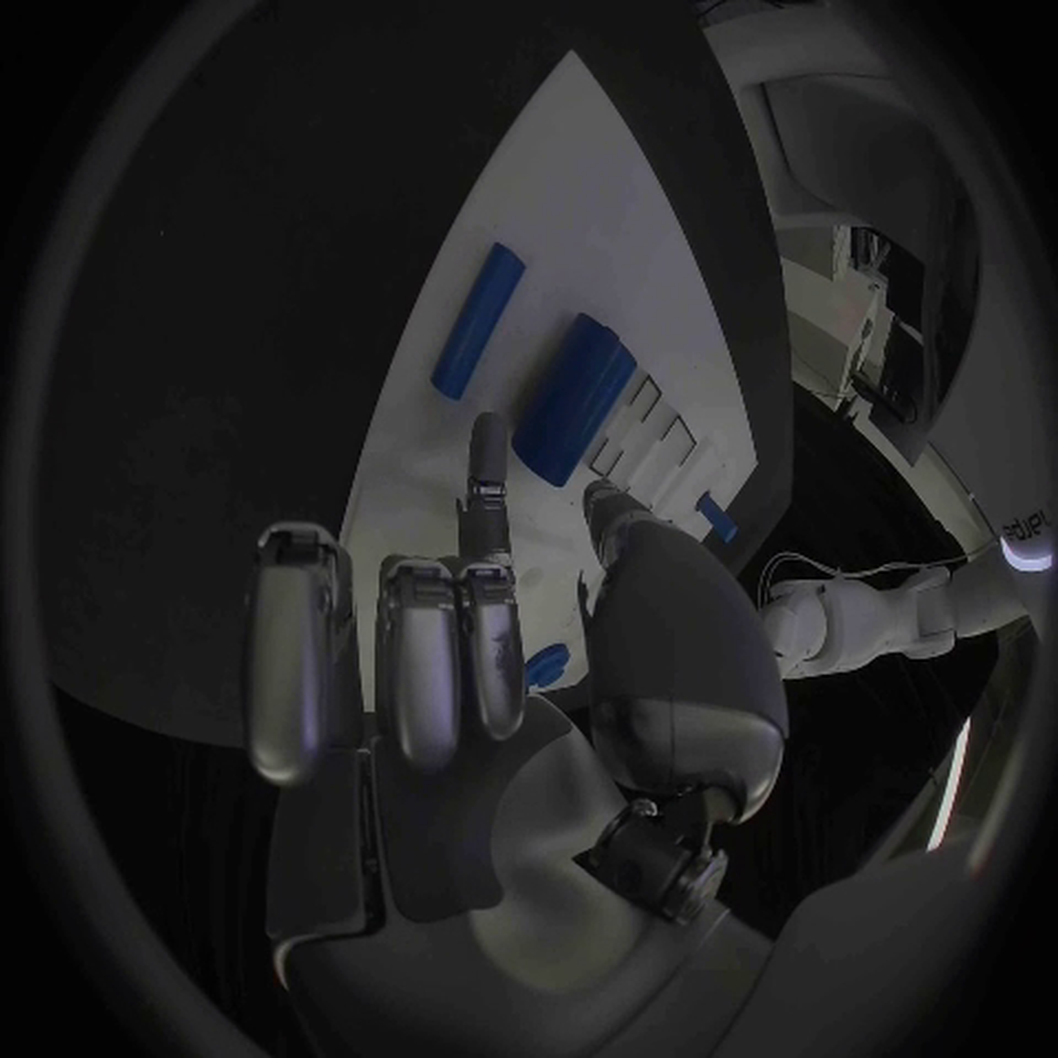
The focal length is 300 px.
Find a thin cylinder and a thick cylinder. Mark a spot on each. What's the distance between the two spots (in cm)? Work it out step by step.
Thin cylinder: at (477, 320), depth ≈ 9.7 cm
Thick cylinder: at (569, 395), depth ≈ 11.9 cm
Gap across the image ≈ 4.0 cm
Depth gap = 11.9 - 9.7 = 2.2 cm
Distance = √(gap across the image² + depth gap²) = √(4.0² + 2.2²) = 4.6 cm
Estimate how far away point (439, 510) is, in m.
0.151
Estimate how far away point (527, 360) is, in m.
0.128
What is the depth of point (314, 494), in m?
0.119
